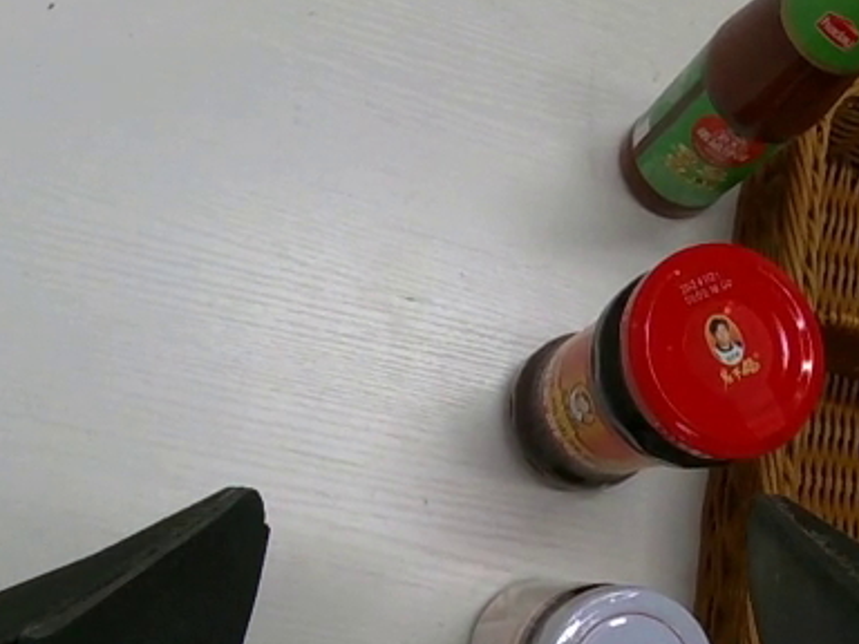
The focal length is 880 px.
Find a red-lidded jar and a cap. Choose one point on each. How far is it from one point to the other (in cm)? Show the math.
Red-lidded jar: at (699, 372), depth ≈ 25.5 cm
Cap: at (719, 327), depth ≈ 25.9 cm
Gap across the image ≈ 1.5 cm
Depth gap = 25.9 − 25.5 = 0.4 cm
Total distance = √(gap across the image² + depth gap²) = √(1.5² + 0.4²) = 1.6 cm
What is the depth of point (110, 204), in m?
0.342
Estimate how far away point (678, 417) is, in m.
0.252
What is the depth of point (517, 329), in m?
0.384
